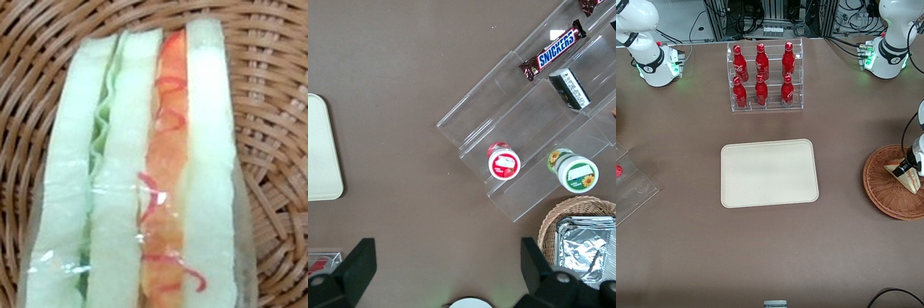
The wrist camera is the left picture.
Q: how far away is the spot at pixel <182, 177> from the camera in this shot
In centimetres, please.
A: Approx. 15.3cm.
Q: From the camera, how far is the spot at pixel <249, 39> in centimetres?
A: Approx. 20.8cm.
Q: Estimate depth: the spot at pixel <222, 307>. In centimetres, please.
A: Approx. 13.5cm.
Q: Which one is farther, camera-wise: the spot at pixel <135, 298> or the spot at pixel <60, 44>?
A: The spot at pixel <60, 44>.
